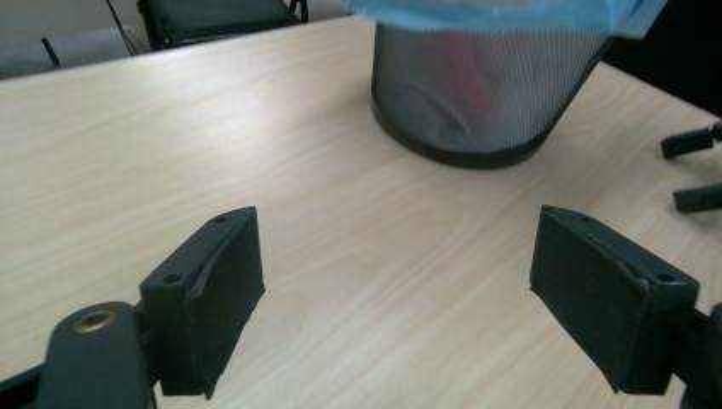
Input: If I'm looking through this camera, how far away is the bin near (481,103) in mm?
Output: Around 301 millimetres
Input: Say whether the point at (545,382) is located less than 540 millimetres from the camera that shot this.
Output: Yes
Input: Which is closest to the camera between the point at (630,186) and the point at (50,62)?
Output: The point at (630,186)
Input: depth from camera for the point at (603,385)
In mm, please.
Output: Around 222 millimetres
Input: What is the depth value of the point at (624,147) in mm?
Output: Around 402 millimetres
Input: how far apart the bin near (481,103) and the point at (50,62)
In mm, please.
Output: Around 1827 millimetres
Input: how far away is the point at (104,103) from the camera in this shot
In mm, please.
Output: Around 346 millimetres
